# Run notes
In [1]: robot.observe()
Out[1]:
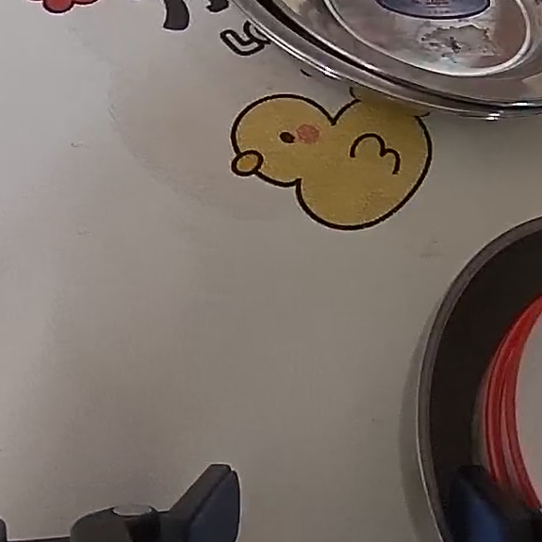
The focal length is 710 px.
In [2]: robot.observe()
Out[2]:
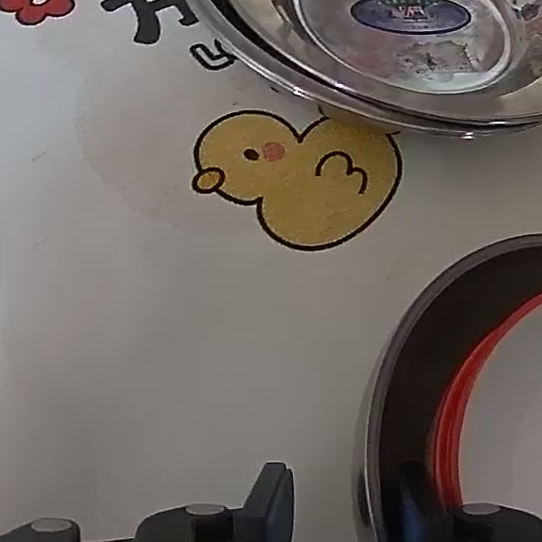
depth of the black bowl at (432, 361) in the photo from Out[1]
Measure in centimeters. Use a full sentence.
The distance between the lens and the black bowl at (432, 361) in the photo from Out[1] is 15.3 centimetres.
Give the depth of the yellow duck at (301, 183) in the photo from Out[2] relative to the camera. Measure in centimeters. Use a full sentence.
The camera is separated from the yellow duck at (301, 183) in the photo from Out[2] by 22.8 centimetres.
